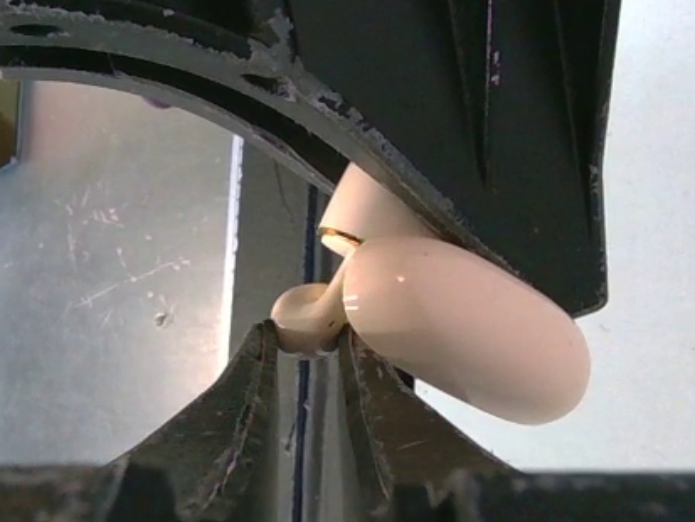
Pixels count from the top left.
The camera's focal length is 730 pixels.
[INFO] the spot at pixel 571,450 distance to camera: 30.0 centimetres
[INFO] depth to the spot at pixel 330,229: 14.4 centimetres
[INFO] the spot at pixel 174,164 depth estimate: 49.0 centimetres
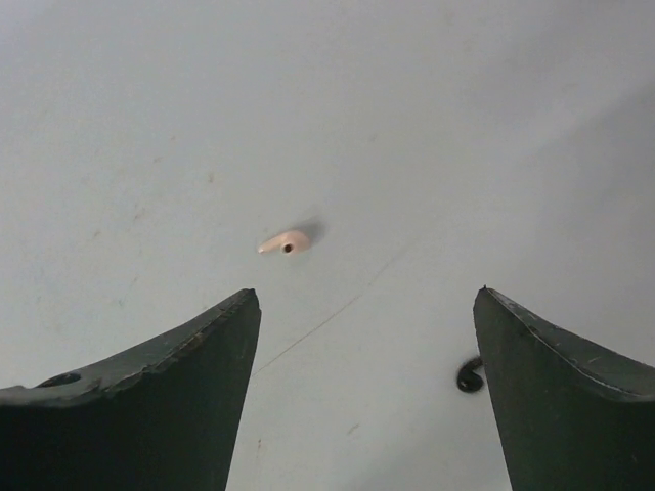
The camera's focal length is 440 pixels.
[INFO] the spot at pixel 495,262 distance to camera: 27.1 centimetres
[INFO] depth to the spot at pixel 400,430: 28.1 centimetres
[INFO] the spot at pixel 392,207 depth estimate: 27.9 centimetres
